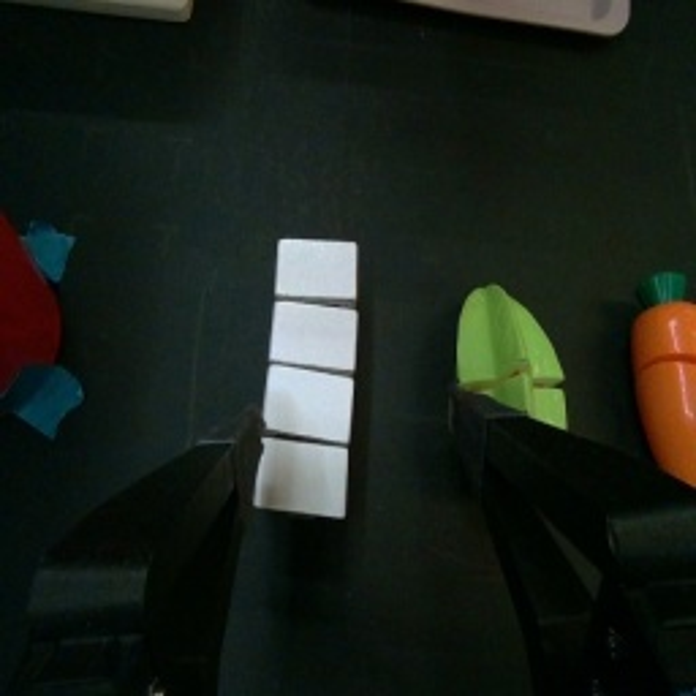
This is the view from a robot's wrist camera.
how far the black table at (411, 164) from the spot at (23, 300)
Use mm. Return JSON. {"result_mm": 179}
What's the depth of the black table at (411, 164) in this frame? Use mm. Return JSON. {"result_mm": 224}
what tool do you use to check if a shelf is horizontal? a spirit level
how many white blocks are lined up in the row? There are four white blocks.
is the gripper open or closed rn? open
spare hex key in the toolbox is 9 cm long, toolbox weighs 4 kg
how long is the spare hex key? 9 cm
How far does the camera sit from the spot at (308, 376)? Use mm. Return JSON. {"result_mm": 170}
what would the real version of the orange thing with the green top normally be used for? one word eating
